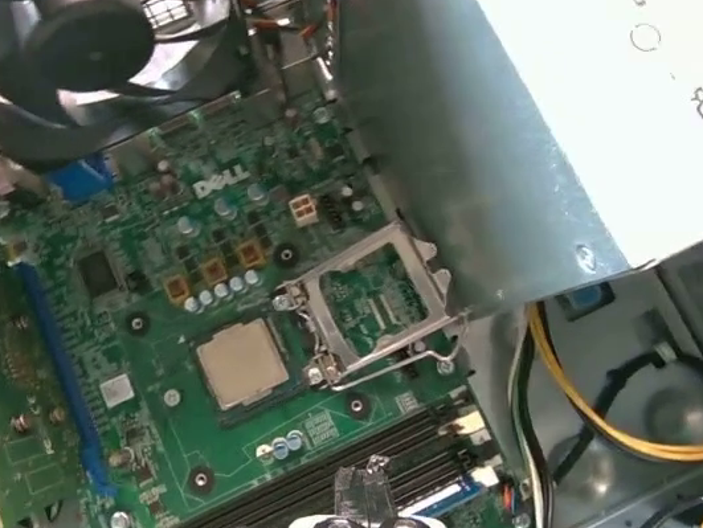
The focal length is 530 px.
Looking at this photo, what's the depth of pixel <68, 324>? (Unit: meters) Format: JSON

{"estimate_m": 0.233}

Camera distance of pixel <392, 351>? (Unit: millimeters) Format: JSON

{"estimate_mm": 220}

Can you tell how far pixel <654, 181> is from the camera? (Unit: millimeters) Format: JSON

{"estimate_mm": 104}

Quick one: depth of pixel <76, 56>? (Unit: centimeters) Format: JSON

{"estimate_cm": 15.0}

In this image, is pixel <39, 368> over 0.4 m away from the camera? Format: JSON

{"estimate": false}

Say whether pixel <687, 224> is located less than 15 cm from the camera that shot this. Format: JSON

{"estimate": true}

